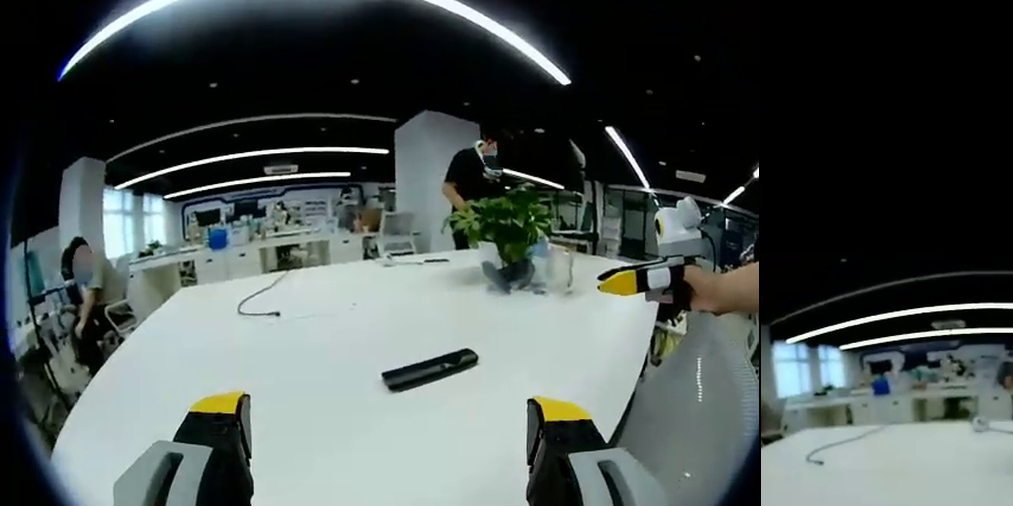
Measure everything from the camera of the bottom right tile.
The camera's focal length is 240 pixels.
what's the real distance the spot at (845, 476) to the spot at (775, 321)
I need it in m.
4.37 m

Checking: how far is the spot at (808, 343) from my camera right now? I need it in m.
5.17 m

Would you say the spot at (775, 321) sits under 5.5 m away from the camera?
yes

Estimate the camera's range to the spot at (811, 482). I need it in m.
0.55 m

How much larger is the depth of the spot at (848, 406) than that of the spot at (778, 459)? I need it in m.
2.59 m

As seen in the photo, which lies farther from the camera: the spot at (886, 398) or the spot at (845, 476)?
the spot at (886, 398)

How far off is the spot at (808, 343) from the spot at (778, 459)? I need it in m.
4.72 m

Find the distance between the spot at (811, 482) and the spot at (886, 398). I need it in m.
2.34 m

